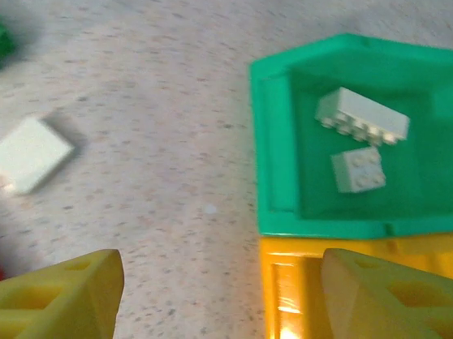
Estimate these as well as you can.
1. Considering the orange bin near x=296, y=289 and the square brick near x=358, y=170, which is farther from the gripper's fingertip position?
The square brick.
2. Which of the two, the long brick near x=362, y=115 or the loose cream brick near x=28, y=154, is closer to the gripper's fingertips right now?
The loose cream brick.
